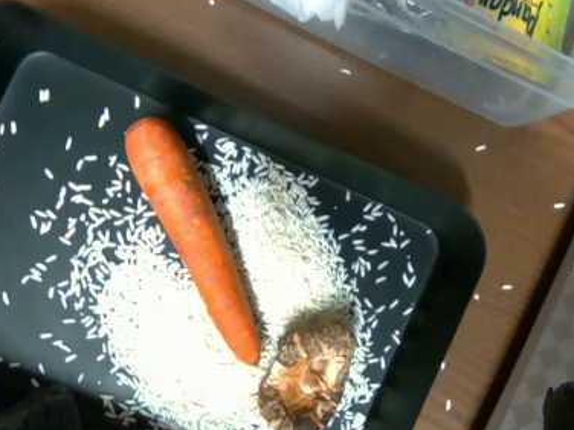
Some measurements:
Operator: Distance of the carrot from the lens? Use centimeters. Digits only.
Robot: 23.9
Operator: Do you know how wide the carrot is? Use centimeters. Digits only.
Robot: 2.3
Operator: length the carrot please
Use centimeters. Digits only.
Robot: 12.9
